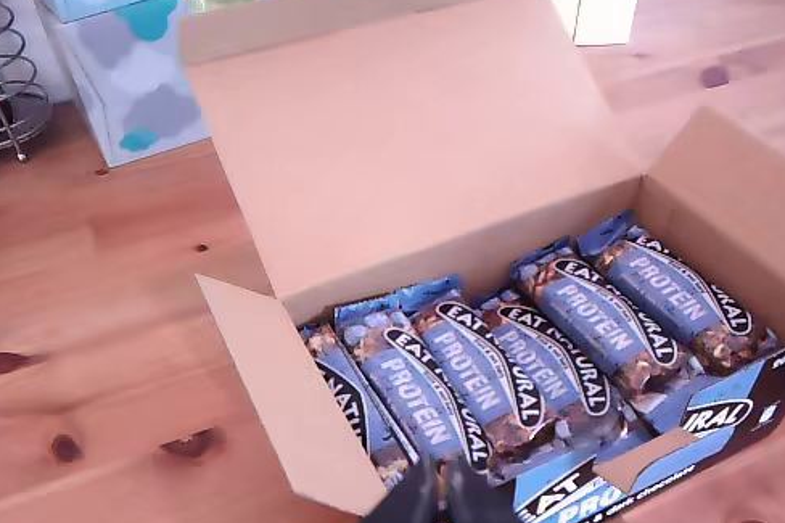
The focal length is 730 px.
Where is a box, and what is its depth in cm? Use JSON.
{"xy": [119, 55], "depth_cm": 55.8}
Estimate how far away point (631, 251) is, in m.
0.430
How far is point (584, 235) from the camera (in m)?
0.448
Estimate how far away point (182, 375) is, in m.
0.451
